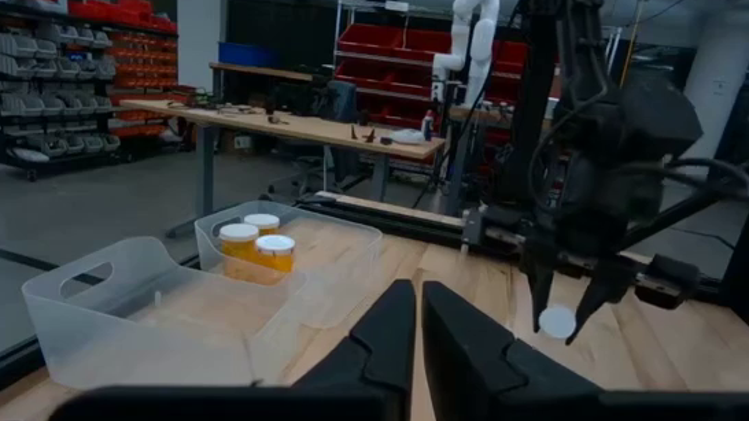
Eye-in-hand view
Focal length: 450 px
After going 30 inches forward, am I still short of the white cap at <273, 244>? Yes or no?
No
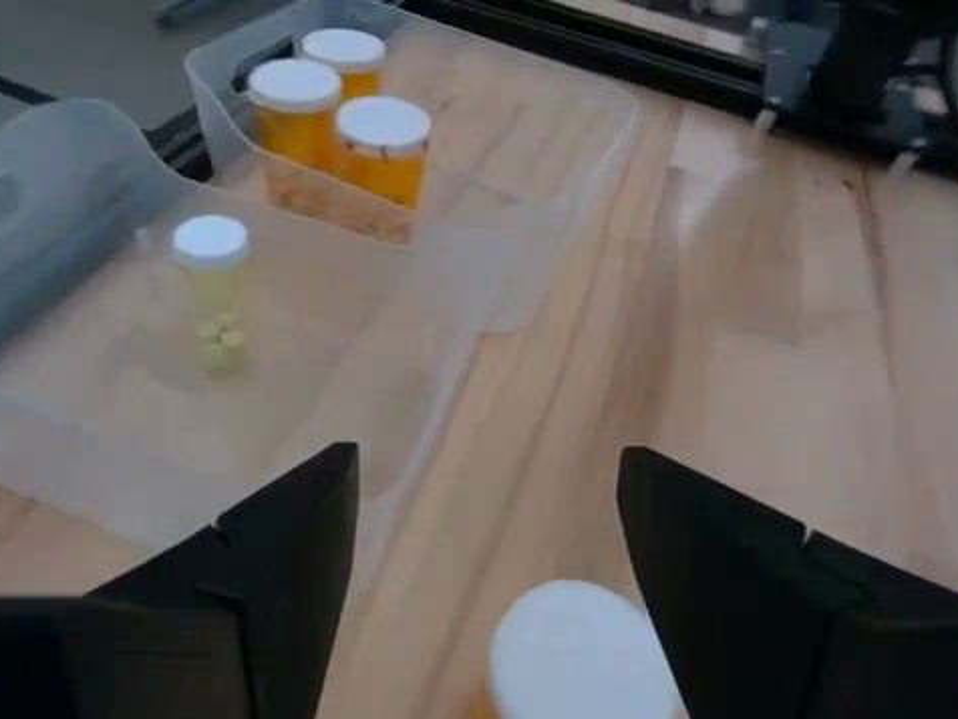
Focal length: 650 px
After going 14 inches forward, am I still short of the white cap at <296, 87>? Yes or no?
No
